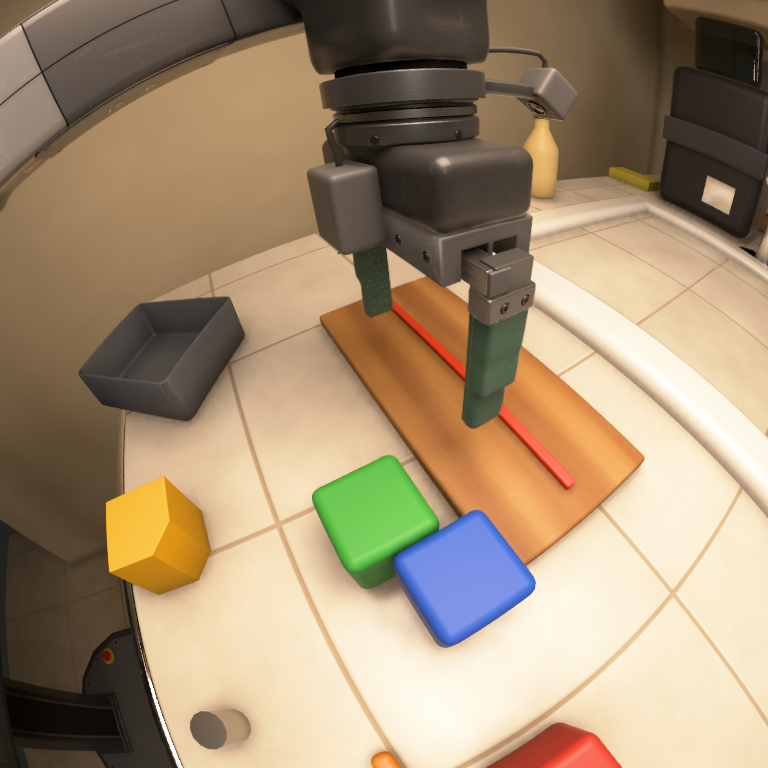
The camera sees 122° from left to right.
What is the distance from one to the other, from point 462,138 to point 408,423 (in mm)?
177

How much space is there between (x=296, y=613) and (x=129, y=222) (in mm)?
765

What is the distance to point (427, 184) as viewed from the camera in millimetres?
102

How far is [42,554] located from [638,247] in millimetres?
2319

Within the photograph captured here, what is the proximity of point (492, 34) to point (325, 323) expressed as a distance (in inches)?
37.66

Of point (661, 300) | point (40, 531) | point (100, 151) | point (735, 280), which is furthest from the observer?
point (40, 531)

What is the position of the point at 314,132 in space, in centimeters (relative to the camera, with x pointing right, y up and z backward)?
(-14.9, 53.9, -63.1)

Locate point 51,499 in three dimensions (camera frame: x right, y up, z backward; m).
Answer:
(-1.122, -0.390, -0.800)

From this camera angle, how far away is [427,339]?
0.957 ft

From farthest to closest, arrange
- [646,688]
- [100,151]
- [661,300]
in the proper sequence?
[100,151] → [661,300] → [646,688]

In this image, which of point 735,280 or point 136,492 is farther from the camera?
point 735,280

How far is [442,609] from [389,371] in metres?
0.185

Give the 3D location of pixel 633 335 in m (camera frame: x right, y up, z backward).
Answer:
(0.224, 0.044, -0.268)

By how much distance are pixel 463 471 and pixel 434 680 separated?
124mm

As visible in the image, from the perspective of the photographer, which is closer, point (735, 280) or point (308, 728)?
point (308, 728)

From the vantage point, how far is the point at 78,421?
73.5 centimetres

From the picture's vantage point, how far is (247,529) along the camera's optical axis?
210 millimetres

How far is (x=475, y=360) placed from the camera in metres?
0.150

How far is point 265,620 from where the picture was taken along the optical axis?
6.60 inches

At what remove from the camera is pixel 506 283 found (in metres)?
0.119

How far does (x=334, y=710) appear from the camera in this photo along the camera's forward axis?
0.130 meters

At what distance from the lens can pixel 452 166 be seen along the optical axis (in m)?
0.096

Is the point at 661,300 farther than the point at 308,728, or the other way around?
the point at 661,300
